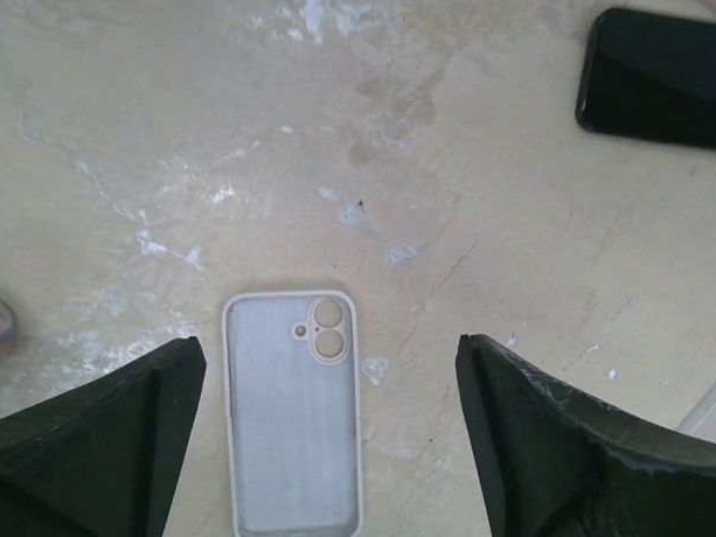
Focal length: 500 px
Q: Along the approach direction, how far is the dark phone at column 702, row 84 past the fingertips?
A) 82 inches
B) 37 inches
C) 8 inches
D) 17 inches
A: C)
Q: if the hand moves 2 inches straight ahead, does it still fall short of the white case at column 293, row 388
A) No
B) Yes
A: B)
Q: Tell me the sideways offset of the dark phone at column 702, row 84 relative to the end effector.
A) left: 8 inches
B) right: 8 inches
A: B)
